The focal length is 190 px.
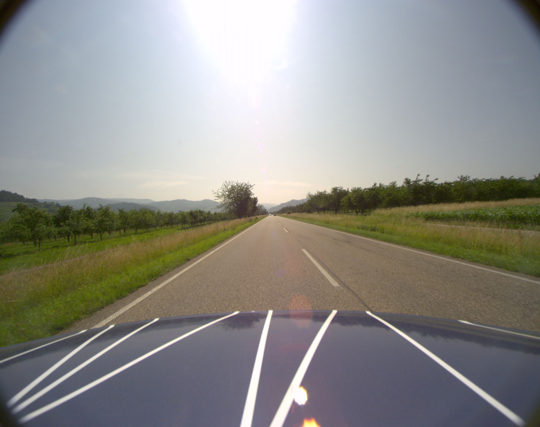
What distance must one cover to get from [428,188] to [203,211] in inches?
2436

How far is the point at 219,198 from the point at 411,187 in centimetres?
4530

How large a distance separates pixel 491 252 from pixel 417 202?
142 ft

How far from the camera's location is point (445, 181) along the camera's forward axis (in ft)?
154

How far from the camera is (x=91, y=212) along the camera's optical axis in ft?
106

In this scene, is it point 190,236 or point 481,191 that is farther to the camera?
point 481,191

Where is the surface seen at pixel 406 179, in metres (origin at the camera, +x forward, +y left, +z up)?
(44.45, -31.78, 8.52)

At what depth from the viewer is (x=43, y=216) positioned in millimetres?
20065

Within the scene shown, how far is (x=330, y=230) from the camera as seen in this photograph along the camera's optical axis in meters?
16.6

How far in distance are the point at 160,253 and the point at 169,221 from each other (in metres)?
49.0

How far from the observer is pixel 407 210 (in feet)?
93.5

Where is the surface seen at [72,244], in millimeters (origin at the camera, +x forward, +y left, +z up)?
(24999, 26215, -3842)

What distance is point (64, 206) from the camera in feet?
92.4

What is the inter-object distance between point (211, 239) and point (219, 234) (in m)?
3.08

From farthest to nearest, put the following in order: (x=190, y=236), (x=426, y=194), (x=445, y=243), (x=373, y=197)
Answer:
(x=426, y=194)
(x=373, y=197)
(x=190, y=236)
(x=445, y=243)

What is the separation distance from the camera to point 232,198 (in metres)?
51.4

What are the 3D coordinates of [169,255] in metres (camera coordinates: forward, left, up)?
(9.34, 5.00, -1.94)

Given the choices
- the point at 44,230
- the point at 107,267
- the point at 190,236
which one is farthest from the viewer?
the point at 44,230

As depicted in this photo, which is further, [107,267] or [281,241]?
[281,241]

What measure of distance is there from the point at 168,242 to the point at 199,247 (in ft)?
5.21

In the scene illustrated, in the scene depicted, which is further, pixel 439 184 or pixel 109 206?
pixel 439 184

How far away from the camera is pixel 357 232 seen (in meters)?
13.4

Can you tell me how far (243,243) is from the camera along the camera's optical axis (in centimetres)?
1104
